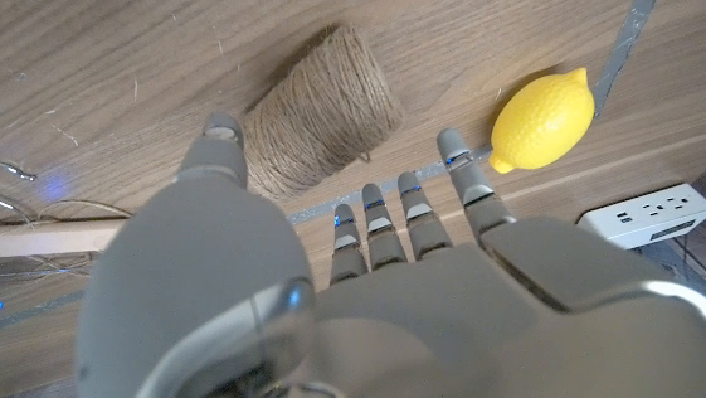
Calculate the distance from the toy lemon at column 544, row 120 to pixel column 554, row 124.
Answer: 0.7cm
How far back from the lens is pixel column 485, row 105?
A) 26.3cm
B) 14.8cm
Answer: A) 26.3cm
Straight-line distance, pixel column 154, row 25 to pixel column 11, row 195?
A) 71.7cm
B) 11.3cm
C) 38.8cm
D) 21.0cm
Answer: D) 21.0cm
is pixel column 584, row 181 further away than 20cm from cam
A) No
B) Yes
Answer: B) Yes
